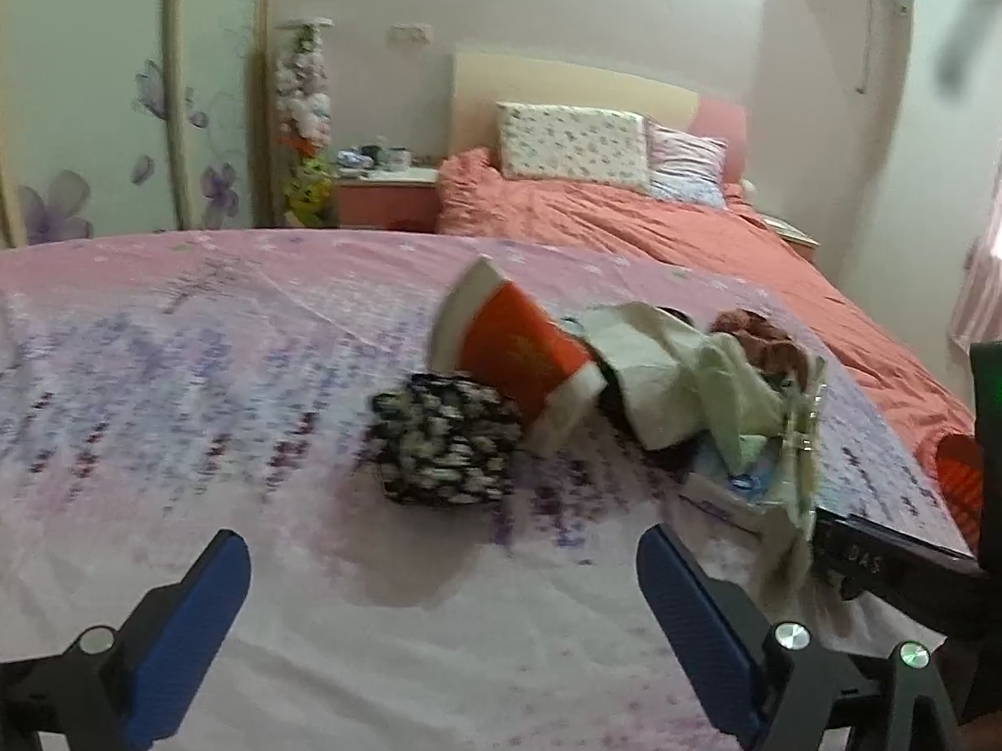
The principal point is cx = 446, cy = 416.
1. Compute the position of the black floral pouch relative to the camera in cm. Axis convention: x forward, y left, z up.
20.1, 0.0, -1.5
